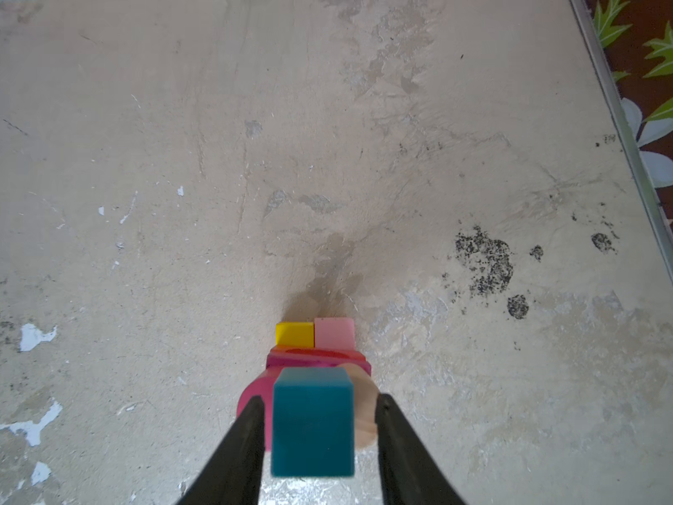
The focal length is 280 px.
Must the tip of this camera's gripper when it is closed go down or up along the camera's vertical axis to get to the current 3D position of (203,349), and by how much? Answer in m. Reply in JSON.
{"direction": "down", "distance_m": 0.025}

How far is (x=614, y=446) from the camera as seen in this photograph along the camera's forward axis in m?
0.24

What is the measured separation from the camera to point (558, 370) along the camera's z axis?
245mm

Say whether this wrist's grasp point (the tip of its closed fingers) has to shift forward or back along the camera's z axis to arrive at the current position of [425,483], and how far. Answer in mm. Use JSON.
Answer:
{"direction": "back", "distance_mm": 32}

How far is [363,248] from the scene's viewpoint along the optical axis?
250 millimetres

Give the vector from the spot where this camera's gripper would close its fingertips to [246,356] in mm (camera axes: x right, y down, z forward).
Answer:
(-68, 30, 135)

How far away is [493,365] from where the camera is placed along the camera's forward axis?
0.24m

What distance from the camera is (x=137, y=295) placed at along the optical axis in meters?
0.23

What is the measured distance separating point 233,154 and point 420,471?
259mm

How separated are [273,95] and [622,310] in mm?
356

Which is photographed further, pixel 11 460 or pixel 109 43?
pixel 109 43

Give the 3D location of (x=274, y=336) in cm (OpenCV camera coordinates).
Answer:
(-5.2, 6.5, 23.3)

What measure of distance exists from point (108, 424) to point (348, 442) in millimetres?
233

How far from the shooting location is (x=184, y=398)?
22.1 centimetres

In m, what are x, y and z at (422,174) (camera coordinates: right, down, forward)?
(0.077, -0.067, 0.265)

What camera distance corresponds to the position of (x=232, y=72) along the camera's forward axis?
0.27 meters

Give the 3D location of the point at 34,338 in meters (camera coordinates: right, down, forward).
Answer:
(-0.252, 0.067, 0.220)

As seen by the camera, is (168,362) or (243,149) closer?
(168,362)

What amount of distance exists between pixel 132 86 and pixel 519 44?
0.38 metres

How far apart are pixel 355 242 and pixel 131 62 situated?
0.28m

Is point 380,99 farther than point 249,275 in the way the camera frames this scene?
Yes

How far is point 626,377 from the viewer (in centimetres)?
24.8

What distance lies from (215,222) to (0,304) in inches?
7.50

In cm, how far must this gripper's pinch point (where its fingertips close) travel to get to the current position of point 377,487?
17.8

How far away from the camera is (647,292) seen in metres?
0.26
